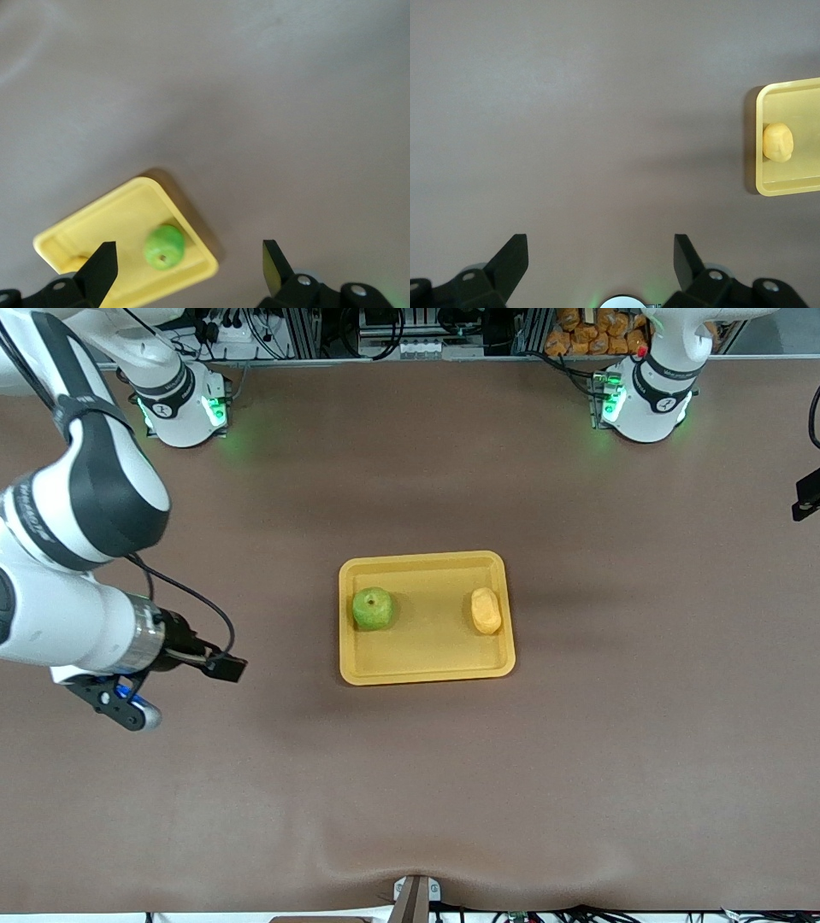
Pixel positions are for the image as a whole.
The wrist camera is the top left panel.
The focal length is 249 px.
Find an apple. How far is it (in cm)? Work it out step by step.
Position in the image: (164, 247)
Endpoints: (144, 257), (183, 237)
Size in pixels = sqrt((183 - 144)**2 + (257 - 237)**2) = 44 px
True size ~ 8.1 cm
Depth = focal length * true size / size in pixels = 249 * 8.1 / 44 = 45.8 cm
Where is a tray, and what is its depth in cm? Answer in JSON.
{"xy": [96, 215], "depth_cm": 52.0}
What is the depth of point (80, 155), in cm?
47.8
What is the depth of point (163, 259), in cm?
46.6
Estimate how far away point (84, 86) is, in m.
0.430
